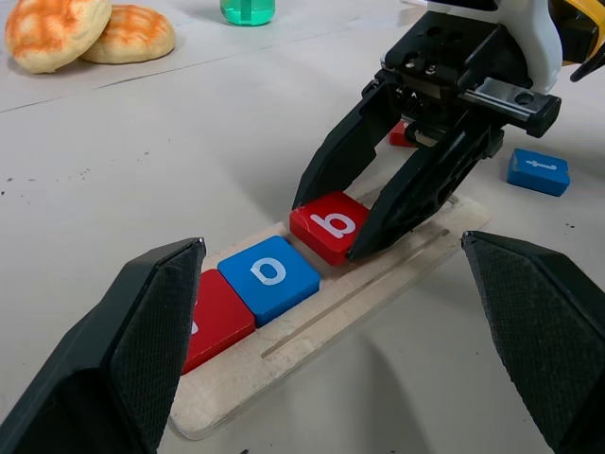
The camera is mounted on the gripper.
Straight-line distance, the point at column 125, row 422 to the long pale wooden tray at column 379, row 285: 4.5 inches.
Along the camera's viewing axis, the long pale wooden tray at column 379, row 285 is 6.2 inches out.
Looking through the camera, the point at column 18, row 267 is about 6.2 inches away.
Comparing how far the point at column 125, row 422 and the point at column 264, row 46 are from the camera, the nearer is the point at column 125, row 422.
In this image, the depth of the point at column 524, row 64 is roughly 6.0 inches.
From the point at column 264, row 46 to the point at column 110, row 152 it is 9.3 inches.
Of the point at column 110, row 152 and the point at column 475, row 225, the camera is farther from the point at column 110, row 152.
